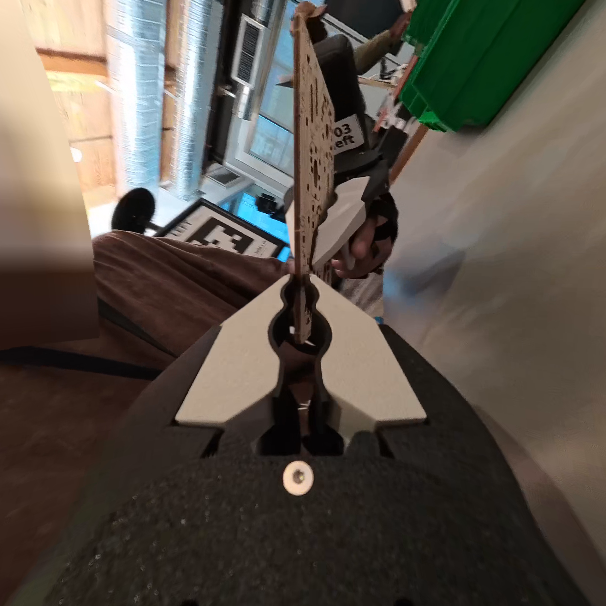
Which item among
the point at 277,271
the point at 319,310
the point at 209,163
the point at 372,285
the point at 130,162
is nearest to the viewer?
the point at 319,310

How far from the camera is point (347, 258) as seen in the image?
0.205 meters

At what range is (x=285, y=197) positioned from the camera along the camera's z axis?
22.9 cm

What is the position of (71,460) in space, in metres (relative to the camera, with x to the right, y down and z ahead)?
(-0.181, 0.123, 0.199)

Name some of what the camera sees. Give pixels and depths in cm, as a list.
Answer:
- green bin (491, 59): 26.1 cm

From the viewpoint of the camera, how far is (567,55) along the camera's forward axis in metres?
0.217

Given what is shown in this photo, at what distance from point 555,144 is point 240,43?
16.037 feet

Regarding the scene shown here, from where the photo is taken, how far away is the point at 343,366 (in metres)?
0.078

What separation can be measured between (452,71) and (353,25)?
3.728 metres

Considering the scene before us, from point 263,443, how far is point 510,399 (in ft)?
0.659

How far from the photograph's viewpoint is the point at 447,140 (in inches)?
16.45

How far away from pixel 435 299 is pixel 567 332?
0.110 m

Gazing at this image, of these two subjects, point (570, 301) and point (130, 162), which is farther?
point (130, 162)

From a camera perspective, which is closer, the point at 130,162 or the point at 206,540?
the point at 206,540

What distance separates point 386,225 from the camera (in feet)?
0.750

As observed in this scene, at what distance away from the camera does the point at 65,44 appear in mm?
2230

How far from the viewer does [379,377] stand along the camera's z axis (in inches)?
2.96

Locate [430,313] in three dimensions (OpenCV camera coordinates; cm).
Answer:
(10.9, 0.9, 21.6)
